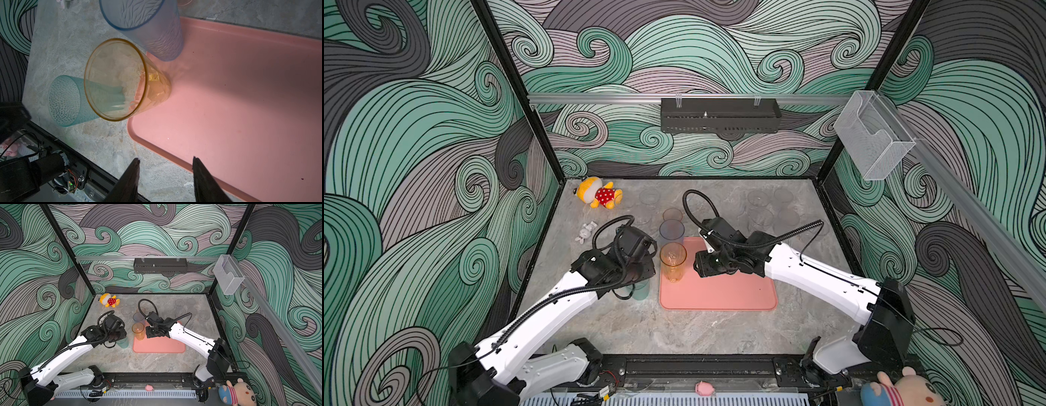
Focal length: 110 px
Sideways move to line up with the salmon-pink tray at column 244, row 104, please.
=> Right 14.6 cm
How far off is the salmon-pink tray at column 244, row 104 from whoever took this picture?
=> 20.7 cm
